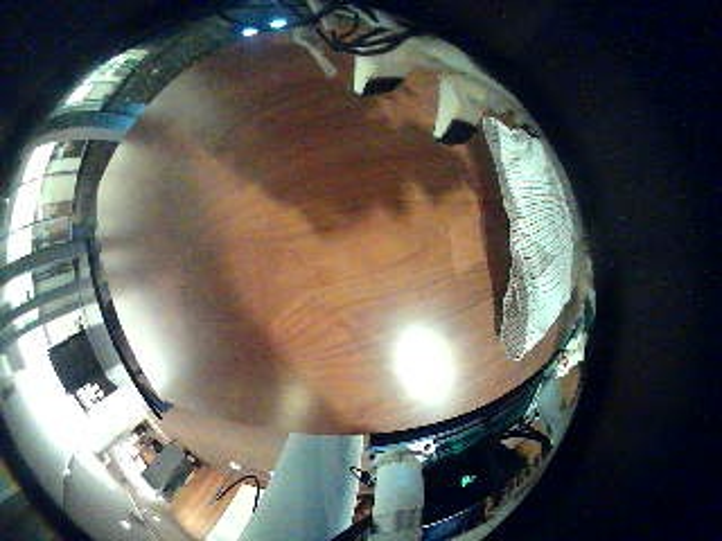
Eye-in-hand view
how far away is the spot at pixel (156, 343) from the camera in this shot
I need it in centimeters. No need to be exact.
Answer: Approx. 23 cm
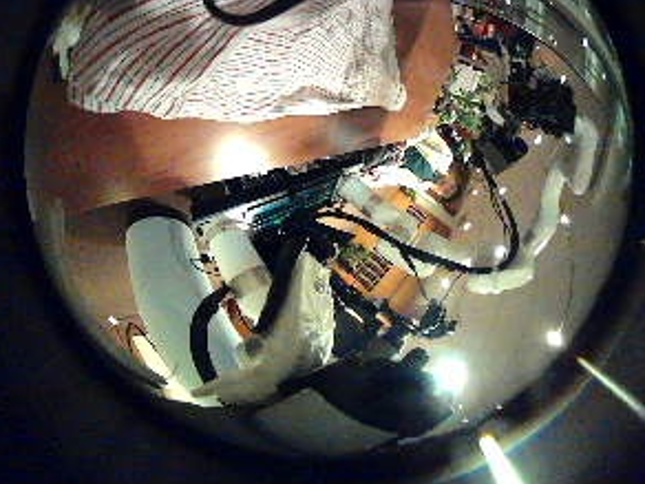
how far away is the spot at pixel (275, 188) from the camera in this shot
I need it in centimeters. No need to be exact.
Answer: Approx. 41 cm
